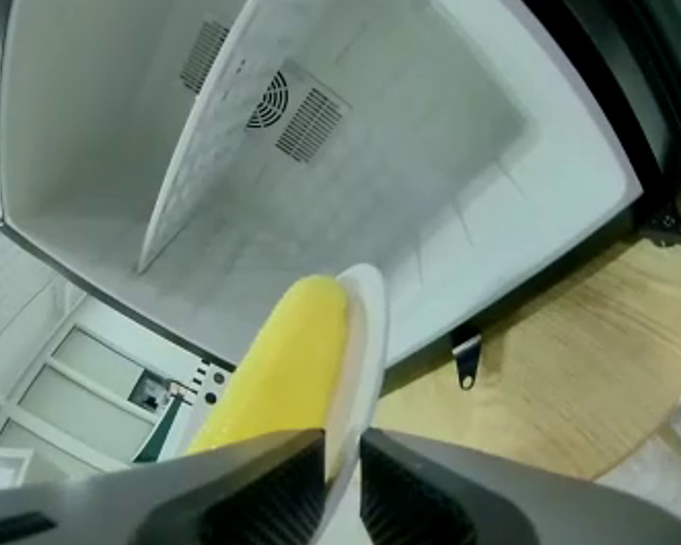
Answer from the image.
Of the surface at (x=136, y=317) and the surface at (x=122, y=406), the lower depth value goes to the surface at (x=136, y=317).
For the surface at (x=585, y=274) versus the surface at (x=116, y=68), closer to the camera is the surface at (x=585, y=274).
From the lens, the surface at (x=190, y=400) is about 2258 mm away.
Relative to the camera, the surface at (x=68, y=365) sits at a depth of 3978 mm.
